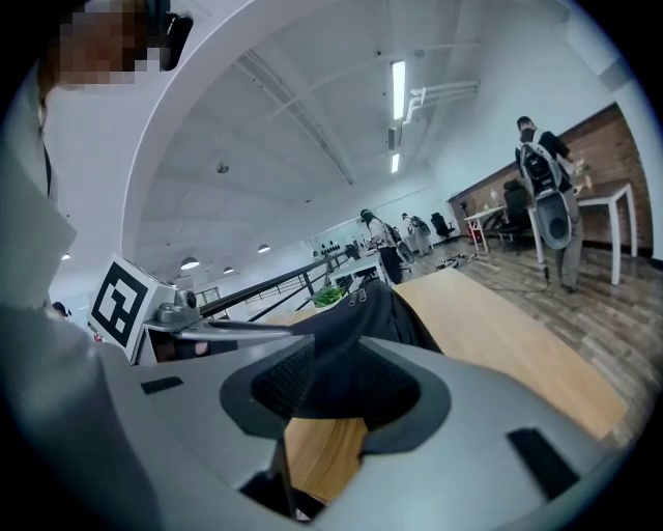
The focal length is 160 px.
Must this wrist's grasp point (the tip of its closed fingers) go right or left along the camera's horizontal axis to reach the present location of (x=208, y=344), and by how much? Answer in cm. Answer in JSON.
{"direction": "left", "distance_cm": 10.4}

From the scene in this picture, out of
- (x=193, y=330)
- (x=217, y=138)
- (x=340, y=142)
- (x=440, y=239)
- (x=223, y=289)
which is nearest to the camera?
(x=193, y=330)

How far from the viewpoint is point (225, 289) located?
5731mm

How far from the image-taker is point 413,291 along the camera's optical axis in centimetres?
59.5

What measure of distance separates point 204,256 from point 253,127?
537.4cm

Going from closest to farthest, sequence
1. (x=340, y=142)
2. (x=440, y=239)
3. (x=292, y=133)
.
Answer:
(x=292, y=133)
(x=340, y=142)
(x=440, y=239)

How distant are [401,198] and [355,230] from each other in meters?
1.997

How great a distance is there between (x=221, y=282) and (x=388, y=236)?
260.64 inches

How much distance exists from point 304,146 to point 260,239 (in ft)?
13.347

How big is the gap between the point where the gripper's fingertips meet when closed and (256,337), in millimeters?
72

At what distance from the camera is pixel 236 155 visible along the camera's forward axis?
251.0 cm

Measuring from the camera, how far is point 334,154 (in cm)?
338.4

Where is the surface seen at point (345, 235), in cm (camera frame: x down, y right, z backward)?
(-93.9, 45.9, -568.5)

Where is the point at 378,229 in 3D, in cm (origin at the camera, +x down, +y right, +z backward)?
(-55.3, 79.6, -263.8)

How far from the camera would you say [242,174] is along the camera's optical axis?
3164 mm

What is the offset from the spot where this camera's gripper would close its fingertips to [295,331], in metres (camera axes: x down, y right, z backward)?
(0.070, -0.059, -0.152)

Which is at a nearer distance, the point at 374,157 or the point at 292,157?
the point at 292,157

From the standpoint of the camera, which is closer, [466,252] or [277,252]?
[466,252]

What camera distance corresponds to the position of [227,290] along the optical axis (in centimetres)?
572.9

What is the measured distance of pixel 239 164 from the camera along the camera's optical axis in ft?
9.180

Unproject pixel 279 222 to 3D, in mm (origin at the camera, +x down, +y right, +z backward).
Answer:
(-1550, -2138, -5934)

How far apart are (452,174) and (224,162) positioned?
5.191 meters

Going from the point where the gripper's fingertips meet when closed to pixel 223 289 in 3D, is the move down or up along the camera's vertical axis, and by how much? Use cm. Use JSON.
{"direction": "down", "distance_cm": 114.2}

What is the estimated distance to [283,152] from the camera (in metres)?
3.022

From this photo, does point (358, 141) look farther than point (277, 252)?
No

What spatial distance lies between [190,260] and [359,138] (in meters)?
5.250

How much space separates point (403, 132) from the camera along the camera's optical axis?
267.3 cm
